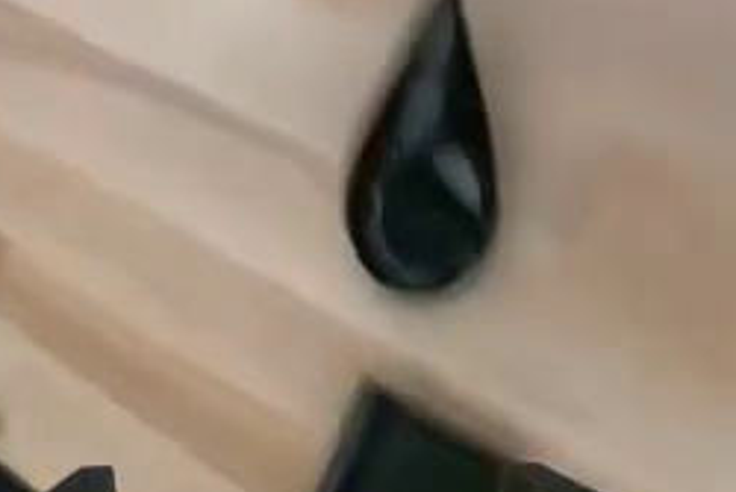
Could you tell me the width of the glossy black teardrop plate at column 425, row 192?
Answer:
About 0.037 metres
